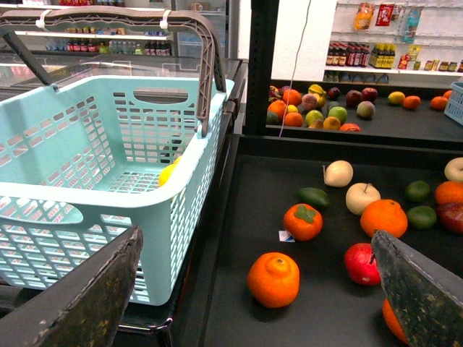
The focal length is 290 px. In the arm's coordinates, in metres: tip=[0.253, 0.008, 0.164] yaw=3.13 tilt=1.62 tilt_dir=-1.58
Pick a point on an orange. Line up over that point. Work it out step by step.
Orange: at (274, 277)
Where the gripper would land: below the image
Offset right in the image ~ 0.075 m
Offset up in the image ~ 0.270 m
Image right, in the arm's axes = (cos(yaw), sin(yaw)) = (cos(3.13), sin(3.13)) = (-1.000, 0.012)
Image up, in the arm's axes = (-sin(yaw), cos(yaw)) = (-0.012, -1.000)
Move = offset right * image right + offset up * image up = 0.075 * (-1.000, 0.012) + 0.270 * (-0.012, -1.000) = (-0.078, -0.269) m
Target = tip + move = (0.253, 0.008) + (-0.078, -0.269) = (0.175, -0.261) m
Distance to move = sqrt((-0.078)**2 + (-0.269)**2) = 0.280 m
Already lined up (within 0.02 m)? 0.280 >= 0.02, so no
